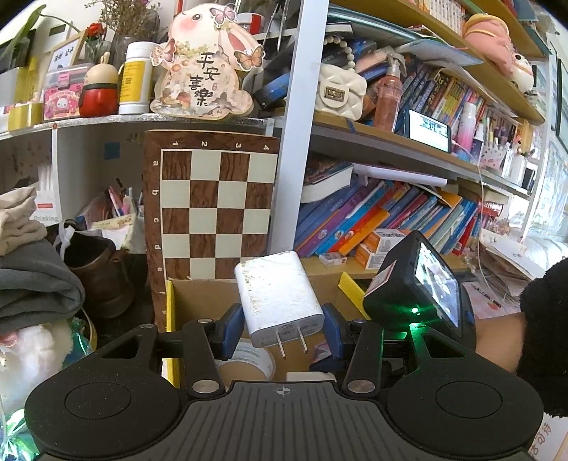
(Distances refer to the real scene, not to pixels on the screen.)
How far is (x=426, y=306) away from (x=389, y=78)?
1.497ft

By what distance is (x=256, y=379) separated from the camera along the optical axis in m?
0.311

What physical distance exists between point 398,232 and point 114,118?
0.620 m

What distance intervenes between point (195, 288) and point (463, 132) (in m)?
0.682

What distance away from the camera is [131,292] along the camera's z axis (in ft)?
1.042

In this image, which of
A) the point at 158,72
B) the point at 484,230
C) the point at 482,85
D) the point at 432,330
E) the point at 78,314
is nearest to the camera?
the point at 432,330

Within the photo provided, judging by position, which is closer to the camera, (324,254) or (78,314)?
(78,314)

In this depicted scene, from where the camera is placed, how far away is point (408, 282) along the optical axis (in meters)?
0.122

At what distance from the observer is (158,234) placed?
0.902 feet

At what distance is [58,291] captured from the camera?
19.6 centimetres

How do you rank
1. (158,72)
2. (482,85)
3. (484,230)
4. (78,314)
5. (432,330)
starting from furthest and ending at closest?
(484,230), (482,85), (158,72), (78,314), (432,330)

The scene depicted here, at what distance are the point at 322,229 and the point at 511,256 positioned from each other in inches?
23.30

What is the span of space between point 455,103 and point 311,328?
687 millimetres

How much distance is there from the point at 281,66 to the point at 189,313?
479 mm

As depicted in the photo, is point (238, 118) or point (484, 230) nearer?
point (238, 118)

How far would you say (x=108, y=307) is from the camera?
0.282 meters

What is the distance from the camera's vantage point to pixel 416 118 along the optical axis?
0.476 m

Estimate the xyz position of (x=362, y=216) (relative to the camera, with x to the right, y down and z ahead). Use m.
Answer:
(0.171, -0.063, 0.563)

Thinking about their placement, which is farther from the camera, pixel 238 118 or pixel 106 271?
pixel 238 118

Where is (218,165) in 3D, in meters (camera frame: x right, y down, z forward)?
(-0.069, -0.083, 0.263)

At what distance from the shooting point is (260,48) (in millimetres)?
277

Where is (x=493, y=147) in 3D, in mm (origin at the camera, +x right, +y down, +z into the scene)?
(569, -268, 518)

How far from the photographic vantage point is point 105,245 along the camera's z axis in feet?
0.944
